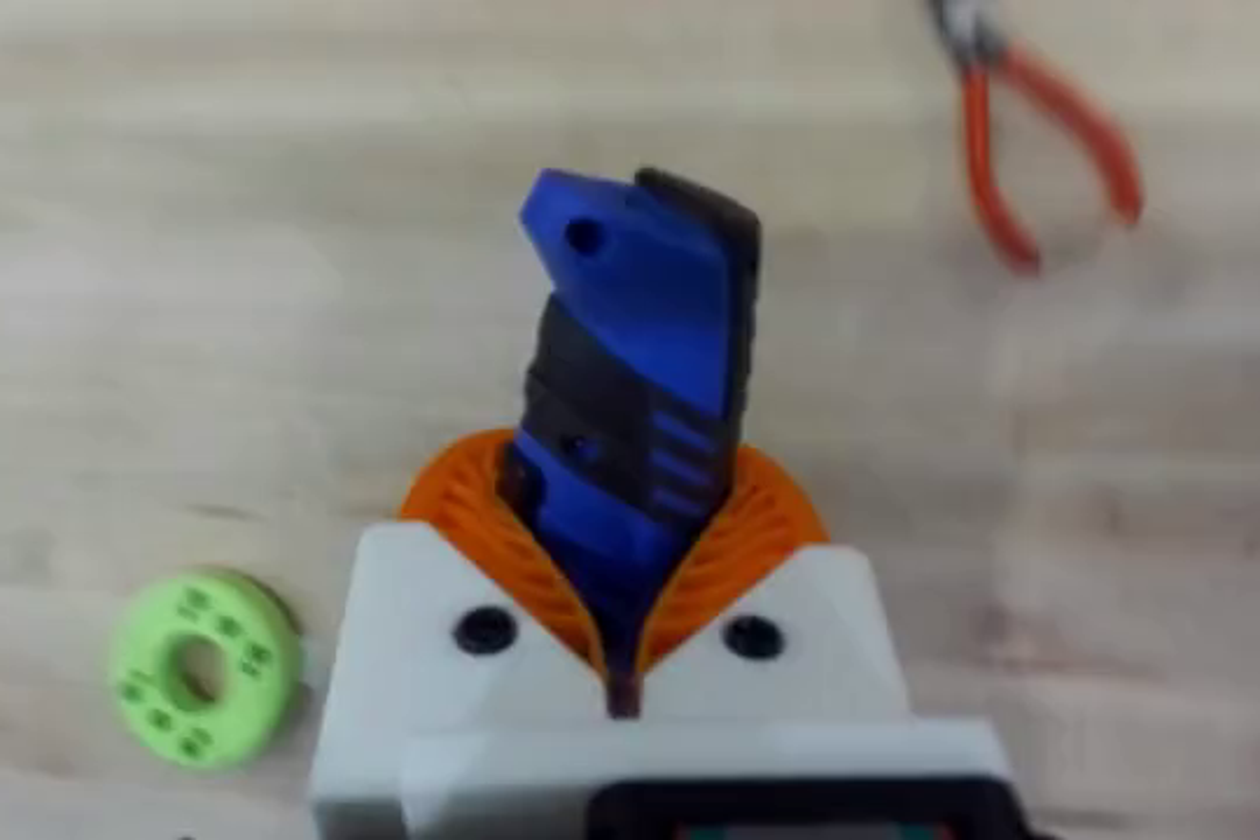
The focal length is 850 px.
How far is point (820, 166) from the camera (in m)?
0.376
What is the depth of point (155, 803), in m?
0.426
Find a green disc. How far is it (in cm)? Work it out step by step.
Location: (206, 726)
Endpoints: (160, 755), (248, 579)
Size in pixels = sqrt((248 - 160)^2 + (755 - 579)^2) = 197 px
Actual size: about 9.3 cm
Depth = focal length * actual size / size in pixels = 850 * 9.3 / 197 = 40.1 cm
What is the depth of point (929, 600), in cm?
37.5
